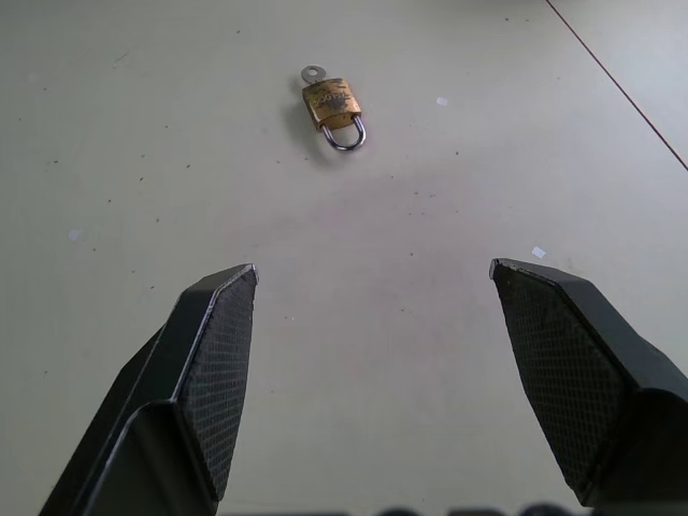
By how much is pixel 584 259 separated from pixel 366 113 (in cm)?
12.9

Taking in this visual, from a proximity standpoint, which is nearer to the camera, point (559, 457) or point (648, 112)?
point (559, 457)

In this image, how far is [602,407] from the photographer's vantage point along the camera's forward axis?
6.3 cm

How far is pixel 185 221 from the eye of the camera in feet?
0.63

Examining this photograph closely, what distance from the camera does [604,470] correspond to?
0.07m

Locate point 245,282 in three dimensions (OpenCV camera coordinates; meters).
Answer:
(-0.020, 0.005, 0.092)

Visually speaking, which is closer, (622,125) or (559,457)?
(559,457)

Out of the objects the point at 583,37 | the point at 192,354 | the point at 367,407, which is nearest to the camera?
the point at 192,354

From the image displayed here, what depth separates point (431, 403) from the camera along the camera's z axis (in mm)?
154

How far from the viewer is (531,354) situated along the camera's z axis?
85 mm

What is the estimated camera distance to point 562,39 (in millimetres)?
255

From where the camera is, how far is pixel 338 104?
0.707ft

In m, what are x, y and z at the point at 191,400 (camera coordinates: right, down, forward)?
(-0.021, 0.021, 0.061)

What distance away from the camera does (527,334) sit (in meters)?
0.09

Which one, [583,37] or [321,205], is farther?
[583,37]

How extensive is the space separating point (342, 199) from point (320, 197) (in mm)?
10

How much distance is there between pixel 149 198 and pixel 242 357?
13.7 cm

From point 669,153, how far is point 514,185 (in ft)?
0.30

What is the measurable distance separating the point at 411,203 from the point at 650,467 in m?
0.16

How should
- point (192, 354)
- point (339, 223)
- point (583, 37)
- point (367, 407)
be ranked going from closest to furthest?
point (192, 354), point (367, 407), point (339, 223), point (583, 37)

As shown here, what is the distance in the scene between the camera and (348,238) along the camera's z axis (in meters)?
0.20

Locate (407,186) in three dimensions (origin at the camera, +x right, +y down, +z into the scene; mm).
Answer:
(34, -35, 208)
